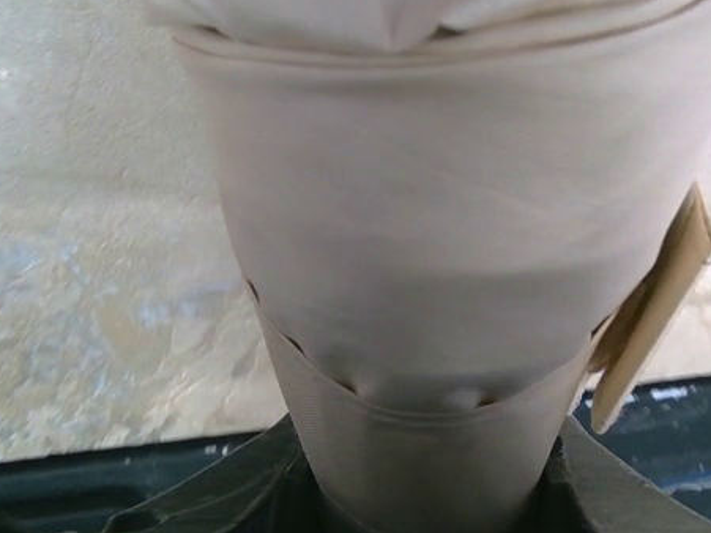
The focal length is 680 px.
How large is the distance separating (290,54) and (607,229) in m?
0.037

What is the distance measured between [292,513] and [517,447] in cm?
3.1

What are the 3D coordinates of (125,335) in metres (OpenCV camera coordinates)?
(-0.065, 0.020, 0.209)

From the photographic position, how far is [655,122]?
6.4 centimetres

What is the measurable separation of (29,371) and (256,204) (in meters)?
0.162

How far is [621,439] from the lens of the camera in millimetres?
279

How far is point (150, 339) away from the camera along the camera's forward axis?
21.2cm

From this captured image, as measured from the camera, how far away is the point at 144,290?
0.202 metres

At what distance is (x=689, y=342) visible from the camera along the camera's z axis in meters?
0.259

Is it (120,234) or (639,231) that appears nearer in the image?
(639,231)

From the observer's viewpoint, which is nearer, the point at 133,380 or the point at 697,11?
the point at 697,11

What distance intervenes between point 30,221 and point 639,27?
0.543ft

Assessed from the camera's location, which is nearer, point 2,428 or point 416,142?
point 416,142

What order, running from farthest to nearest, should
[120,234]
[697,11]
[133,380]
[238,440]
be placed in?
[238,440] > [133,380] > [120,234] > [697,11]

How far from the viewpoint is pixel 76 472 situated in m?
0.232

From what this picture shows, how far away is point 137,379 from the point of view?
8.61 inches

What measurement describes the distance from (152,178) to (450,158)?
0.440 feet

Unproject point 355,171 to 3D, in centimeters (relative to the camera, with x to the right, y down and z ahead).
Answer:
(0.0, -0.9, 6.7)

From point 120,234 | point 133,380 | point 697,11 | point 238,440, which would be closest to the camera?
point 697,11

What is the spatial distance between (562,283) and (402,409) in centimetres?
2.6

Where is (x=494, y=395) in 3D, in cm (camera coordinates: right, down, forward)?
(1.7, 1.6, 8.3)

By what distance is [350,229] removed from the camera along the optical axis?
71mm

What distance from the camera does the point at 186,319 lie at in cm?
21.0
